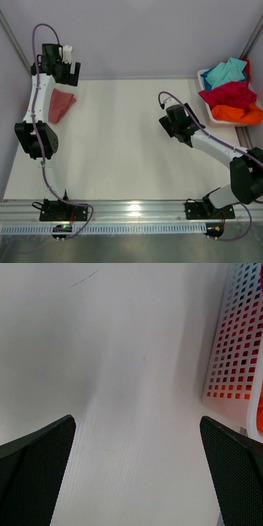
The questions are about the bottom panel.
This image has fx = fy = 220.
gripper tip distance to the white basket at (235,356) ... 19 cm.
